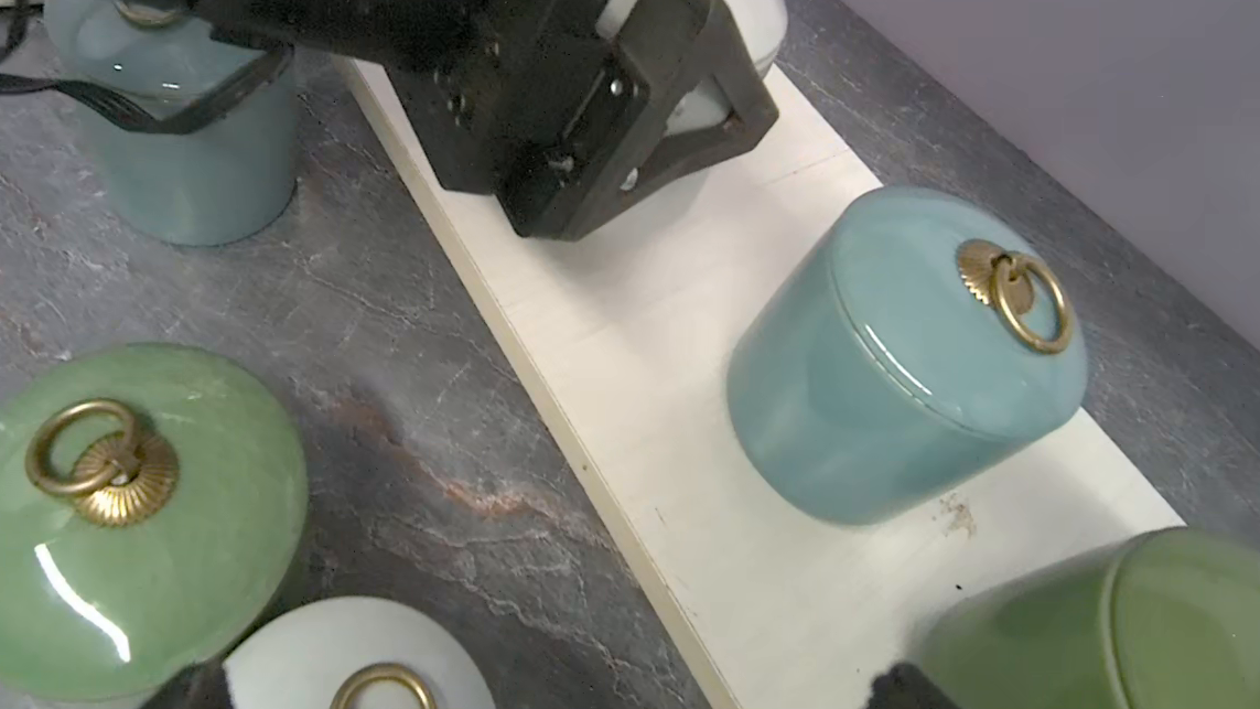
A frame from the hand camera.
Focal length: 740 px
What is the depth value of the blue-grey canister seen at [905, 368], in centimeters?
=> 18.5 centimeters
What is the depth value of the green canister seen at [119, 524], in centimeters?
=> 16.4 centimeters
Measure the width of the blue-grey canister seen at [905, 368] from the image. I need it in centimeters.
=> 9.7 centimeters
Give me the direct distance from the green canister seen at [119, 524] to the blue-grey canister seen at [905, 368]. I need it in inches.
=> 7.4 inches
